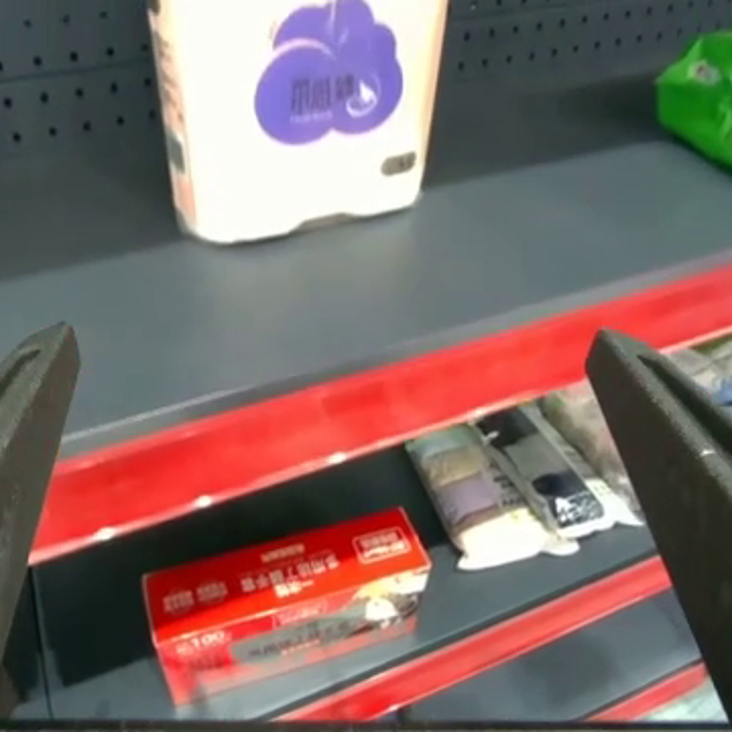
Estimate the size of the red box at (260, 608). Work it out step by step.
Actual span ≈ 24.0 cm
Endpoints: (156, 642), (425, 556)
Span in the image = √((425 − 156)² + (642 − 556)²) = 282 px
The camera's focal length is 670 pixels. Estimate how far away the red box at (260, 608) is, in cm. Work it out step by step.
Depth = focal length × actual span ÷ span in the image = 670 × 24.0 ÷ 282 = 57.0 cm
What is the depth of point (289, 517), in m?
0.775
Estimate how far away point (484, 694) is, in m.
0.973
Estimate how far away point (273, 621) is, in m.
0.566
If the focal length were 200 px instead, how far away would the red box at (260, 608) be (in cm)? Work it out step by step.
Depth = focal length × actual span ÷ span in the image = 200 × 24.0 ÷ 282 = 17.0 cm
